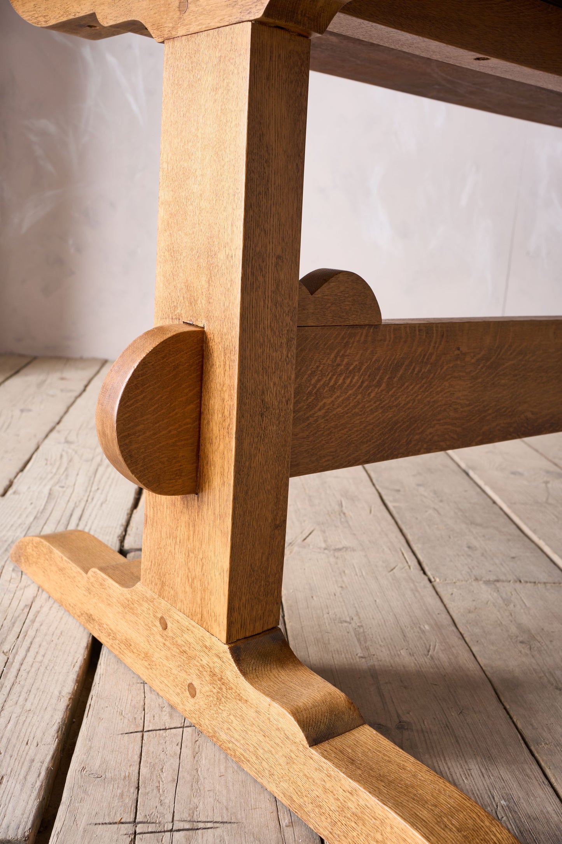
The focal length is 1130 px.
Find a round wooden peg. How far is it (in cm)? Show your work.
Pixel: (155, 409)
Endpoints: (148, 489), (162, 325)
Size in pixels = √((162 − 148)² + (489 − 325)²) = 165 px
Physical size ≈ 13.5 cm
Distance = focal length × physical size / size in pixels = 1130 × 13.5 / 165 = 92.5 cm
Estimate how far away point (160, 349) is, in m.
0.918
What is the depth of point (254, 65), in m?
0.869
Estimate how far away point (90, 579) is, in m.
1.141
